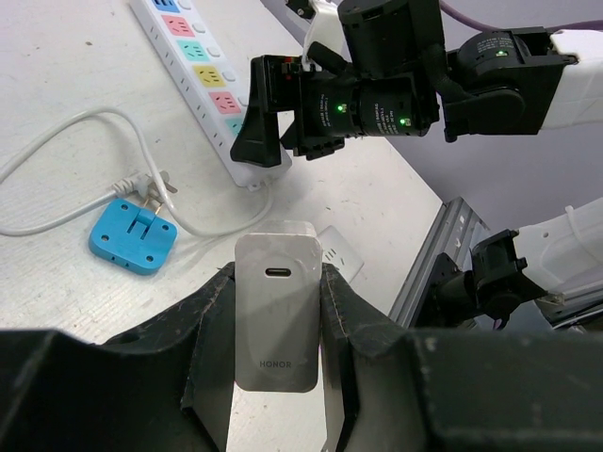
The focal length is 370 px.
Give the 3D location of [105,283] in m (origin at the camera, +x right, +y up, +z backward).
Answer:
(-0.157, -0.045, -0.307)

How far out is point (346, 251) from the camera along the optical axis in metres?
0.402

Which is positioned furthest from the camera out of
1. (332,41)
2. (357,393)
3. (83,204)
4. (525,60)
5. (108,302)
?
(332,41)

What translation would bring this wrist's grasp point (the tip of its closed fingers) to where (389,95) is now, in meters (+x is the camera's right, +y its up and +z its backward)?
(0.083, 0.127, -0.153)

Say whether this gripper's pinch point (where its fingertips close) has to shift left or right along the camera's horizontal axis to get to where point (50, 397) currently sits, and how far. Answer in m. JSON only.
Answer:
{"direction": "left", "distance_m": 0.018}

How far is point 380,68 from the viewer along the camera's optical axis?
281 millimetres

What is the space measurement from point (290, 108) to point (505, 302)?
34.4 cm

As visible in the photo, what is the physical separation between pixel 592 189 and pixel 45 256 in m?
0.794

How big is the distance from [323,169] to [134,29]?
0.310 m

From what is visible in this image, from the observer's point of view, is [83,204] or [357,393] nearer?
[357,393]

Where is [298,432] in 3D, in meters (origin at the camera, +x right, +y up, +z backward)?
(0.004, -0.188, -0.340)

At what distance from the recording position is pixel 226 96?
0.458 m

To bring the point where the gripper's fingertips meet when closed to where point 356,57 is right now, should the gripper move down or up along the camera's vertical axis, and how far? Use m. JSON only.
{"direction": "up", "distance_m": 0.150}

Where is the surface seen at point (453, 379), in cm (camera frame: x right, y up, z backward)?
(1.5, -1.4, -3.3)

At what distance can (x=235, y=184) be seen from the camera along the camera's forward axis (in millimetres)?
439

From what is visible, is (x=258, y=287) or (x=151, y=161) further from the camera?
(x=151, y=161)

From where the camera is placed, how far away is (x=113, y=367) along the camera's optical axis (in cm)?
4.5

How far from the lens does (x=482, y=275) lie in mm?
457

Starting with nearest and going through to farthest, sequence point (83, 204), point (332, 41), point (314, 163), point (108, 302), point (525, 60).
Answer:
point (525, 60)
point (108, 302)
point (83, 204)
point (332, 41)
point (314, 163)

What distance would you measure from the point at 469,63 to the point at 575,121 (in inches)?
3.61

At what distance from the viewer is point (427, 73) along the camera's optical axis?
28.1cm

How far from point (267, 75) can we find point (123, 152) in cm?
16.6

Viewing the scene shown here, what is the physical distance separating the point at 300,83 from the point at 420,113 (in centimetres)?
11.5

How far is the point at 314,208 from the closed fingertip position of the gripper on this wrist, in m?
0.353

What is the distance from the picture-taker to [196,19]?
0.499m

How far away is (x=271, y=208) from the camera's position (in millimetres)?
454

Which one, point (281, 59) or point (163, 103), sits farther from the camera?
point (163, 103)
